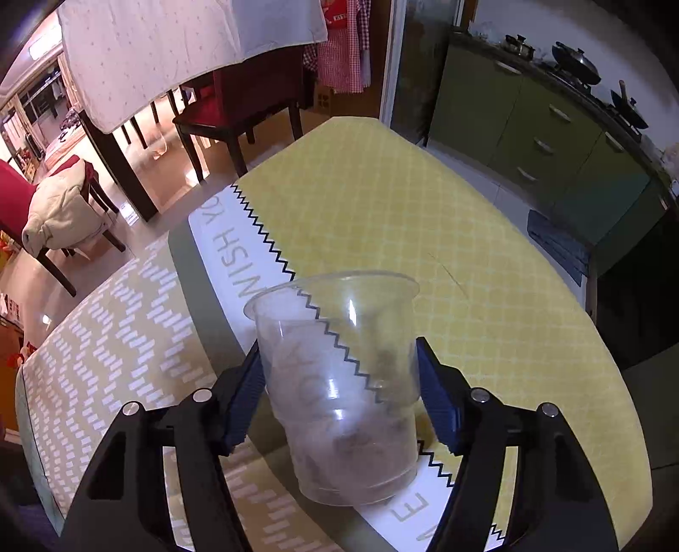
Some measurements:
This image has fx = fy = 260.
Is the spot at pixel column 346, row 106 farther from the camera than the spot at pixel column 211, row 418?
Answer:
yes
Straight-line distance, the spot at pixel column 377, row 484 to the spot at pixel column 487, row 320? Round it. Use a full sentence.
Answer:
The distance separating the spot at pixel column 377, row 484 and the spot at pixel column 487, row 320 is roughly 10 cm.
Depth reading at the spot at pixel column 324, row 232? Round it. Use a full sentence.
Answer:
The spot at pixel column 324, row 232 sits 17 cm from the camera.
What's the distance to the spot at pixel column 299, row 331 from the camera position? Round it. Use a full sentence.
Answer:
The spot at pixel column 299, row 331 is at a depth of 9 cm.
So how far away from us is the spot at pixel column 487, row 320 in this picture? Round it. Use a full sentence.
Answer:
Along the camera's viewing axis, the spot at pixel column 487, row 320 is 13 cm out.
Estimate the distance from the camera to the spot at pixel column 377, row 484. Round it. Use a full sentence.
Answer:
In this image, the depth of the spot at pixel column 377, row 484 is roughly 7 cm.
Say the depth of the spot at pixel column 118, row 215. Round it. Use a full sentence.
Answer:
The spot at pixel column 118, row 215 appears at a camera distance of 135 cm.
